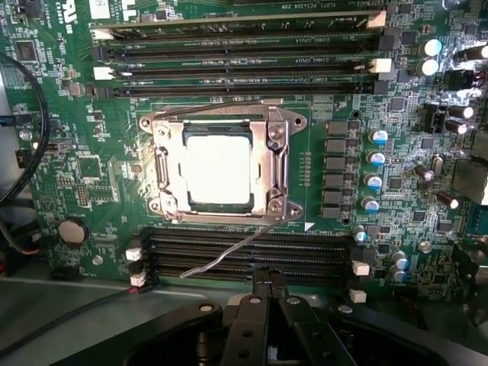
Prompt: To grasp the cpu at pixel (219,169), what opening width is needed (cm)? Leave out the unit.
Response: 4.3

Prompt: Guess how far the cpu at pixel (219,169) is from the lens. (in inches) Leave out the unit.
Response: 7.2

